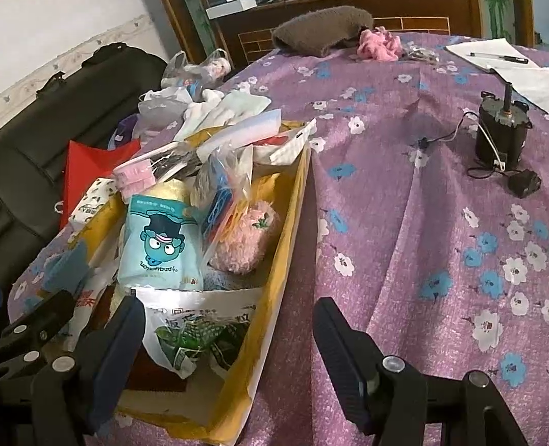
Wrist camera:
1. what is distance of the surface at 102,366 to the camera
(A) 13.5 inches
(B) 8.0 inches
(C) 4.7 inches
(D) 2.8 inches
D
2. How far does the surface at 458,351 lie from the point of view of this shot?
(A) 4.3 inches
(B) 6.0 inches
B
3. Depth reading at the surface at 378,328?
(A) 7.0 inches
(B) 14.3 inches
A
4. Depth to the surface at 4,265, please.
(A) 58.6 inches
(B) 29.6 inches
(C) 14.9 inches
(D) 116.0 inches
B
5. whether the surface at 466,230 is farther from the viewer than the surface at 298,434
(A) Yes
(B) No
A
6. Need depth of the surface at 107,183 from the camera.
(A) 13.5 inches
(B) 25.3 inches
A
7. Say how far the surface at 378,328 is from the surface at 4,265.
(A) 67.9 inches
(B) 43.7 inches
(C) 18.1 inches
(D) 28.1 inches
B
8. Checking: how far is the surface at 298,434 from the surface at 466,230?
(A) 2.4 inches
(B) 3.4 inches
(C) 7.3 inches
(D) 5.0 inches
C
